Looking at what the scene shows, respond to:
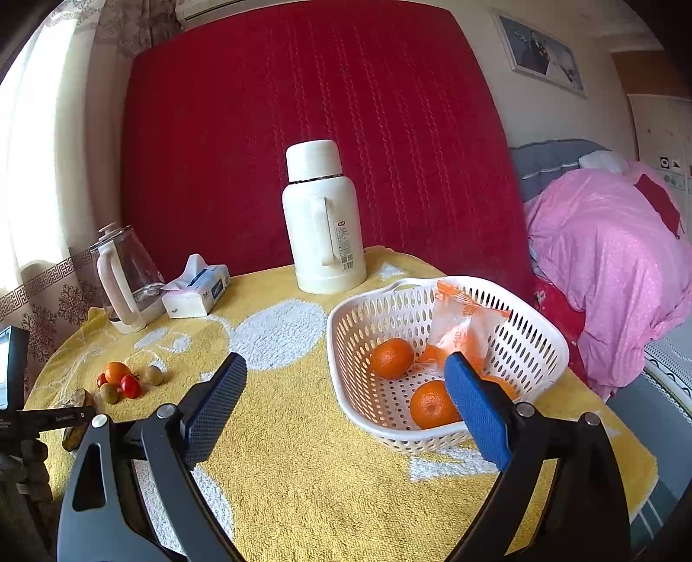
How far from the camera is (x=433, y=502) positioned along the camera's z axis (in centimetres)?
11.9

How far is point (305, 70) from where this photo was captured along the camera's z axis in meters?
0.814

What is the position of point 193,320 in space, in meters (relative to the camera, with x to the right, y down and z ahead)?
(-0.256, 0.064, 0.401)

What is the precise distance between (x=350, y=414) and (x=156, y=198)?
1.136 m

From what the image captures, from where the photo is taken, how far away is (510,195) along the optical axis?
0.935m

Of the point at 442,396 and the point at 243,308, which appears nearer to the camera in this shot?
the point at 442,396

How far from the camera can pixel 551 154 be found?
1.100 m

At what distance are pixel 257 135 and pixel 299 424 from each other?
979 mm

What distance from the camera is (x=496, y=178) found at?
924 mm

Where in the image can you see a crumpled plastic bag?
[463,320]

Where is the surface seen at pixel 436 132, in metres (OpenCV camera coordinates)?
(0.372, -0.600, 0.893)

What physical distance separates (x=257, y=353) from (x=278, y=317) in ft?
0.272

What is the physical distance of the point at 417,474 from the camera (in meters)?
0.143

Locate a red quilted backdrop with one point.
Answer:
(312,108)

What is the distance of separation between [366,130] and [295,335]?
864 mm

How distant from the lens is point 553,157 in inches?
43.36

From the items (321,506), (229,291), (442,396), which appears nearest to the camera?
(321,506)

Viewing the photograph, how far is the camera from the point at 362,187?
0.912 m

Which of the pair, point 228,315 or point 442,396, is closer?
point 442,396
